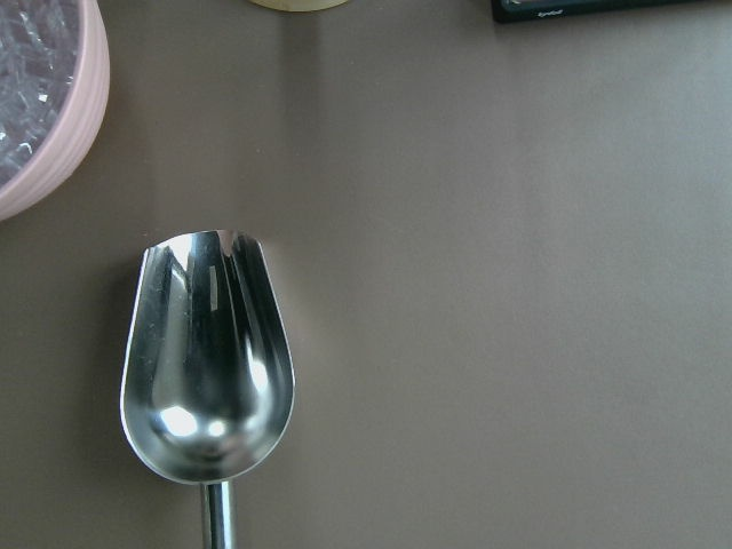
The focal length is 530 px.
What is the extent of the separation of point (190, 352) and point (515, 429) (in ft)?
0.67

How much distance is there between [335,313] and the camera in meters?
0.33

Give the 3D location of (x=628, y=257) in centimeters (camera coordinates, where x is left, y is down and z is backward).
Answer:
(-16.7, -1.0, -33.9)

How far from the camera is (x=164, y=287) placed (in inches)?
12.13

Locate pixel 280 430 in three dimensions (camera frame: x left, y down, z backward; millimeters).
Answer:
(49, 89, -298)

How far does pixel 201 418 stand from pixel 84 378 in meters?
0.09

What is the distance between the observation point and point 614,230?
0.34 meters

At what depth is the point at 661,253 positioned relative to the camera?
340mm

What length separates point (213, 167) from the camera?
333 mm

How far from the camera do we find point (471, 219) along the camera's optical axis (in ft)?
1.10

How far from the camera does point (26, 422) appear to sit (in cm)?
32.6

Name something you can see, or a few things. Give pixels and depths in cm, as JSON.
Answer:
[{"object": "scoop", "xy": [208, 366], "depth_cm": 30.5}]

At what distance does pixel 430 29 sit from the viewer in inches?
13.32

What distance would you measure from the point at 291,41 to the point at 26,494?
32.7 cm

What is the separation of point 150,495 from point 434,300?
21.4 cm
